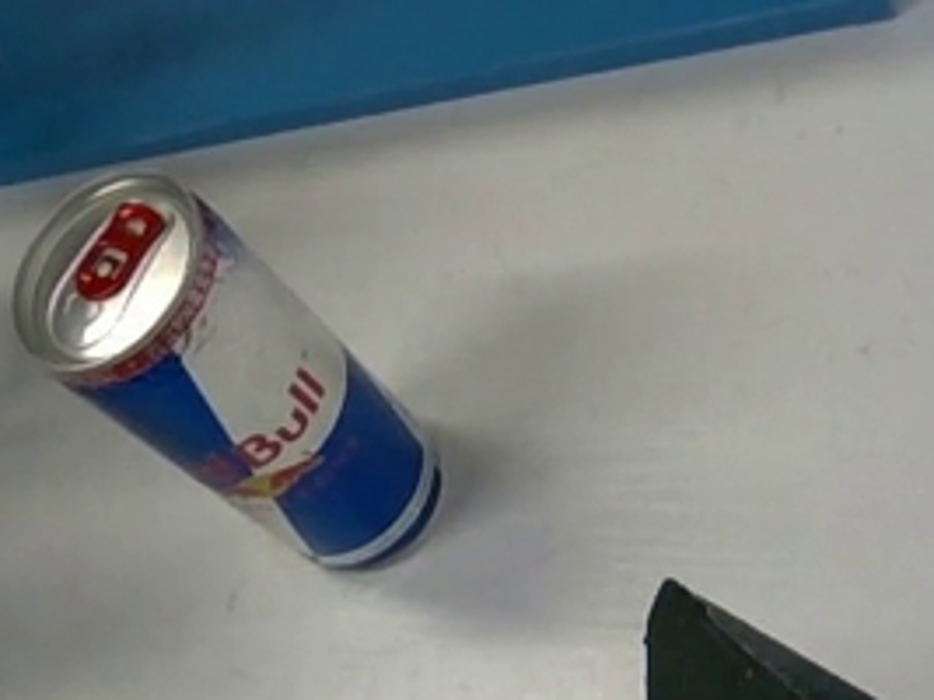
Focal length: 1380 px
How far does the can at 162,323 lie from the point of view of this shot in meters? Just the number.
0.30
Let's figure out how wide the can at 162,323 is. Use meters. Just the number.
0.05
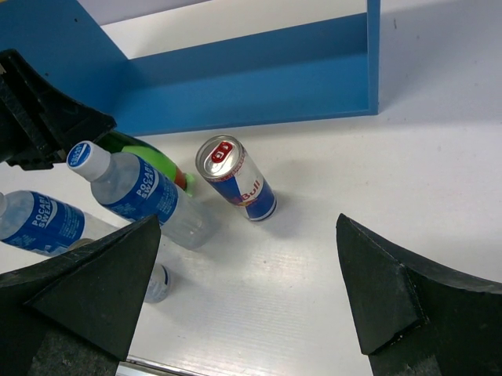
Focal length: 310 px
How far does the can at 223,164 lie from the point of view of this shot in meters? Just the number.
0.31
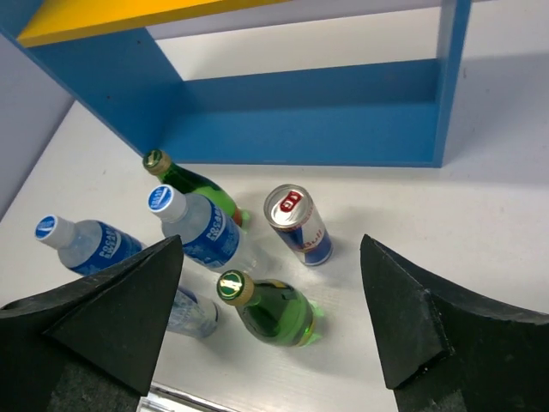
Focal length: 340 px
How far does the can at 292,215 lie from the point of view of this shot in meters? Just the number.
0.34
